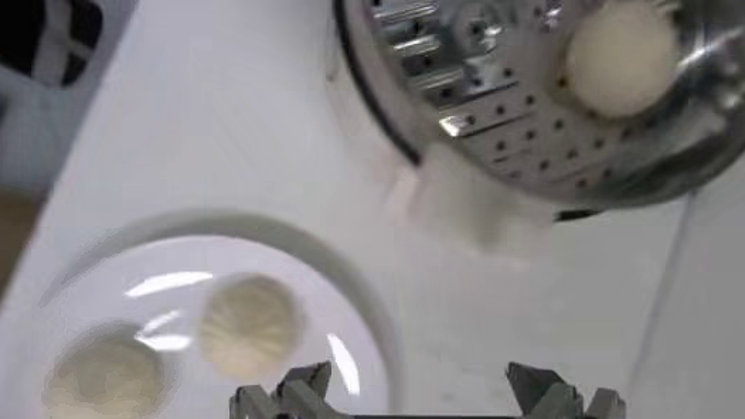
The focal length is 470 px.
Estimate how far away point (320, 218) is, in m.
0.439
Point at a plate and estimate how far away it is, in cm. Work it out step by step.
Position in the image: (143, 293)
Edge pixels: (7, 378), (387, 378)
Size in pixels = 387 - 7 = 380 px
Real size: about 30.7 cm
Distance = focal length * real size / size in pixels = 470 * 30.7 / 380 = 38.0 cm
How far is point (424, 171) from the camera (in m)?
0.259
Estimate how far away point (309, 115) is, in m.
0.435
